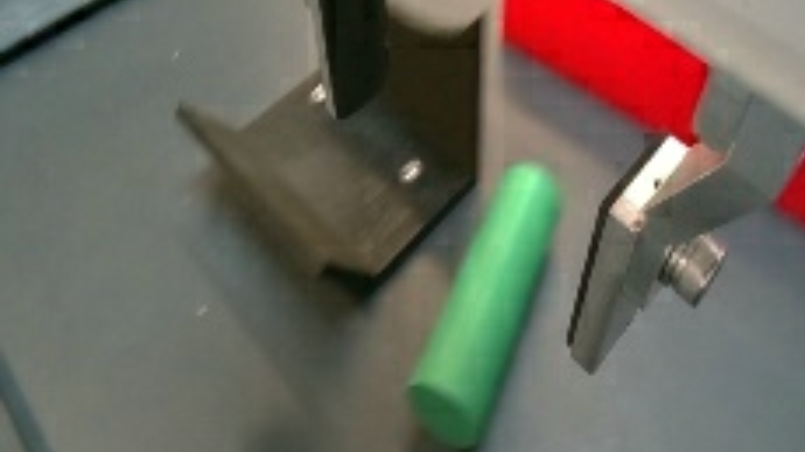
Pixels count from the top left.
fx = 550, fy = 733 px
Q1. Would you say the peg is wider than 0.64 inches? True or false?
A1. true

